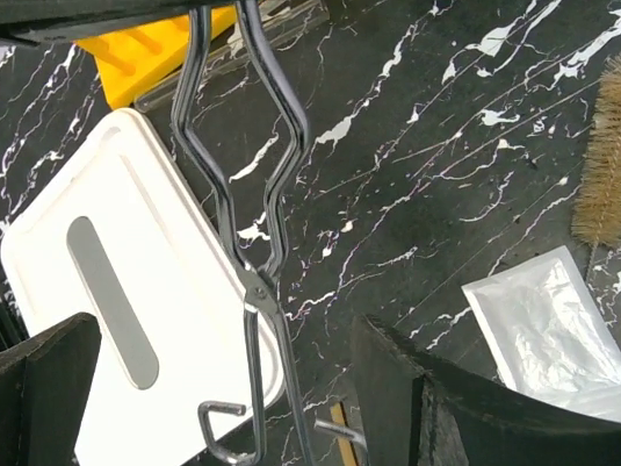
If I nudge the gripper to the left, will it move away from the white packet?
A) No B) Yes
B
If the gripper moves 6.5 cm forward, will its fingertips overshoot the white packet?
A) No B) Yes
B
